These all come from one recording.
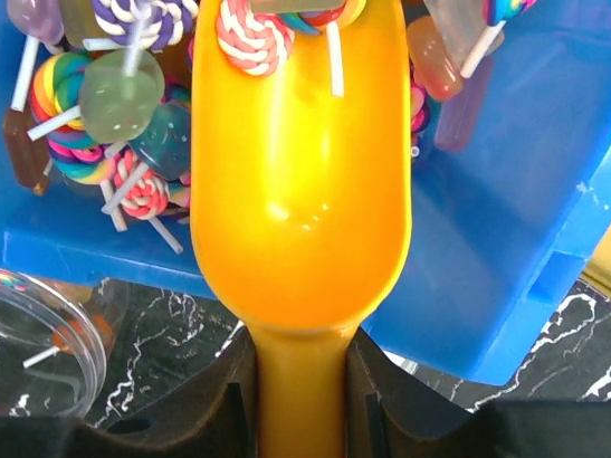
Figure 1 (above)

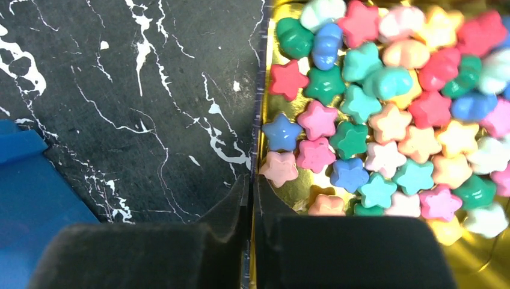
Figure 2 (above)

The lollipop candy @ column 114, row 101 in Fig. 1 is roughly 0.9 inches across.
